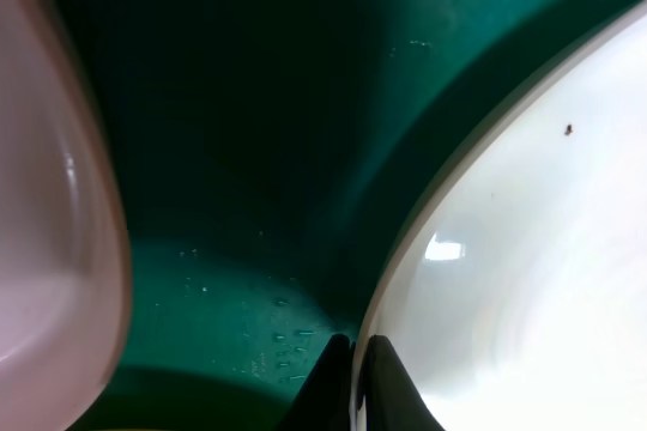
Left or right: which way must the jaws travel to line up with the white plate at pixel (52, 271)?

Left.

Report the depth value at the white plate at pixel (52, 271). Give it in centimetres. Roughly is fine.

8 cm.

